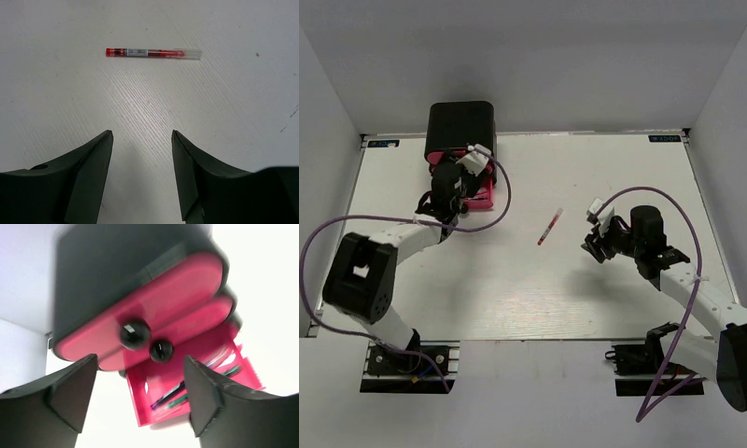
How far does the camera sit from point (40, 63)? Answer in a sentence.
The scene depth at point (40, 63) is 240 mm.

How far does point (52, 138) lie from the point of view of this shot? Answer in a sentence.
From the viewpoint of this photo, point (52, 138) is 227 mm away.

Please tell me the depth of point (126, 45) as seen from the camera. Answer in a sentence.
From the look of it, point (126, 45) is 264 mm from the camera.

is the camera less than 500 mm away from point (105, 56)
yes

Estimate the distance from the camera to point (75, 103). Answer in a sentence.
The distance between the lens and point (75, 103) is 239 mm.

